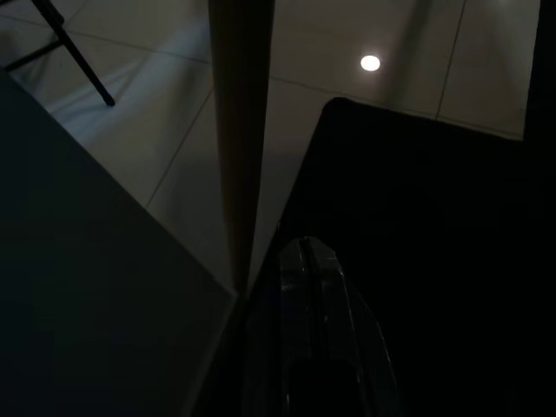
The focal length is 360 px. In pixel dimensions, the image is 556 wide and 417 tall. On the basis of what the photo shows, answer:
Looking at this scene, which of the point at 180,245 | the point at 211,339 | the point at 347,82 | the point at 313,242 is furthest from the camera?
the point at 347,82

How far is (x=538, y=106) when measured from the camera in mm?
867

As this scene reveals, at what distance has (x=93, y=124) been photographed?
98.7cm

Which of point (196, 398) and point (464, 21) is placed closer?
point (196, 398)

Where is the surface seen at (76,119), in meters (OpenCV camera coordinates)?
(-0.567, -0.245, 1.001)

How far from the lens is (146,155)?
3.036ft

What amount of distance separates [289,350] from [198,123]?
0.940 meters

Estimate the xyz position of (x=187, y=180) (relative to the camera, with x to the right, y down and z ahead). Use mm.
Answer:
(-225, -65, 885)

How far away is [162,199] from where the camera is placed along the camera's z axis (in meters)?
0.869

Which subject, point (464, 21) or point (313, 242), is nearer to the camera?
point (313, 242)

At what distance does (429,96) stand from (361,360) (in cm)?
97.3

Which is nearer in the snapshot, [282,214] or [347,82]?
[282,214]

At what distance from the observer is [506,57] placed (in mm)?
936

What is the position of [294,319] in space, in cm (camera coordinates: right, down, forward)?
(0.4, 2.4, 7.4)

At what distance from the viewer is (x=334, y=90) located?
94.5 centimetres

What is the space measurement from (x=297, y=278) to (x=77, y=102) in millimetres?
1155

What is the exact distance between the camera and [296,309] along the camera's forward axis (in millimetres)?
76

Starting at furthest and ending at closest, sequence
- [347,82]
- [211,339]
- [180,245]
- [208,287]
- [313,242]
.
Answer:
1. [347,82]
2. [211,339]
3. [208,287]
4. [180,245]
5. [313,242]

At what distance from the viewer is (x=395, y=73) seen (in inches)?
37.42

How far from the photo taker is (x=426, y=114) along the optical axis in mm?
889

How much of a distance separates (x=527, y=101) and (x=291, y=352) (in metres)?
1.058

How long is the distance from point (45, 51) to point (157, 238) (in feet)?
2.734
